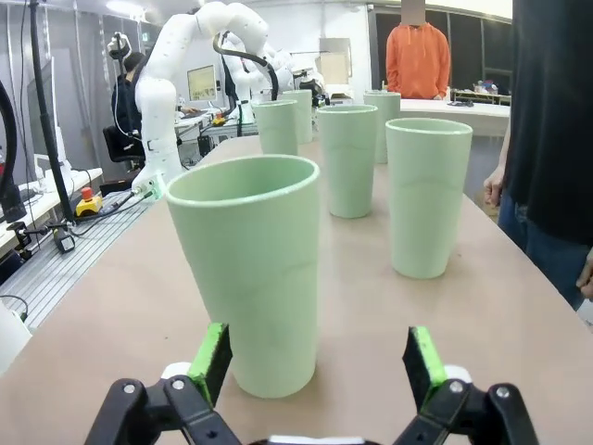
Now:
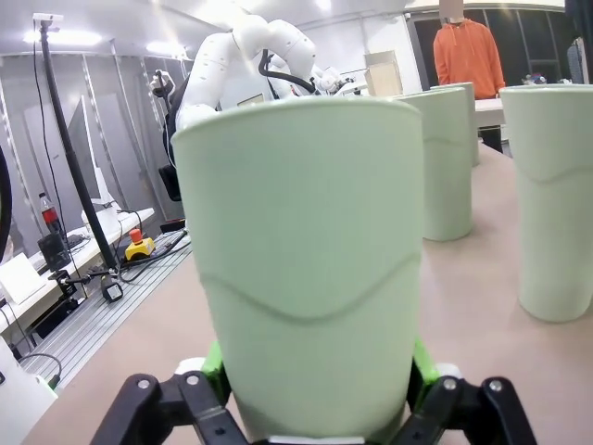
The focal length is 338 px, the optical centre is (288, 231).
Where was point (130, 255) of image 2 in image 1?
[80, 211]
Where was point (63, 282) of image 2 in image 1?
[21, 232]
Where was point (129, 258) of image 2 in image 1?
[79, 214]
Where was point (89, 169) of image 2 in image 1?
[51, 127]
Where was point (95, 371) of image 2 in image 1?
[73, 303]
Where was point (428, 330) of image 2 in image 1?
[324, 274]
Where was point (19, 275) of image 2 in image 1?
out of view
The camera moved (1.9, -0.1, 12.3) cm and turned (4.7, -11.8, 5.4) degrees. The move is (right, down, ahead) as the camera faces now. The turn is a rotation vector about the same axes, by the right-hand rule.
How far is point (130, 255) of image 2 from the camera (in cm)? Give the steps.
In image 1: (80, 211)
Lens distortion: too large to triangulate
Depth by eye ≈ 97.2 cm
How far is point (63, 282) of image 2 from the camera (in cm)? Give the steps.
In image 1: (21, 232)
Lens distortion: too large to triangulate
Depth by eye ≈ 78.3 cm
